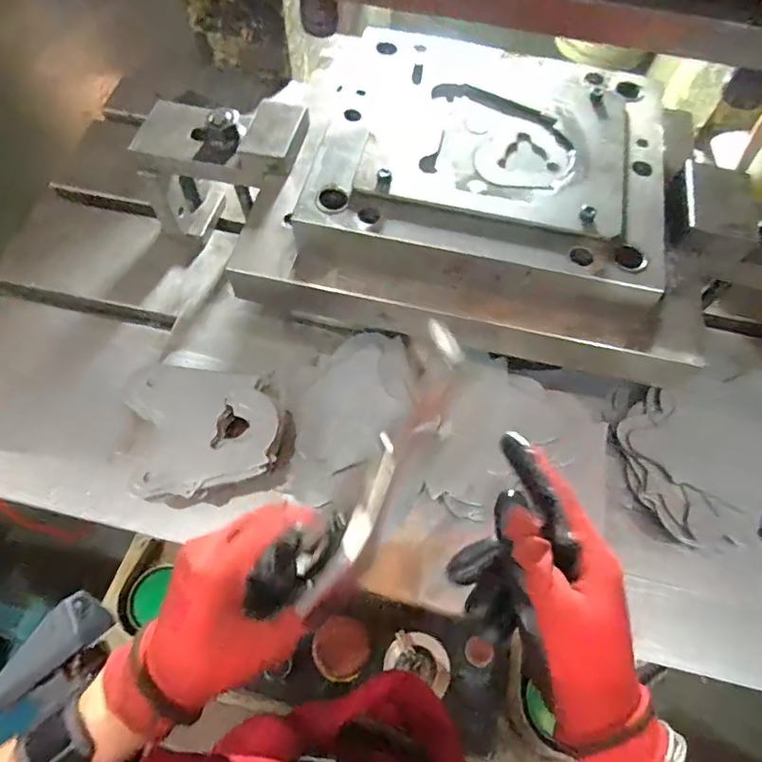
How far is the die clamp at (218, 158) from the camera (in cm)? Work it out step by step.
Opposite edges: (128, 146), (301, 146)
Real size ≈ 20.2 cm
Size in the image = 301 - 128 = 173 px
Focal length ≈ 530 px
Distance from the camera = focal length × real size / size in the image = 530 × 20.2 / 173 = 61.9 cm
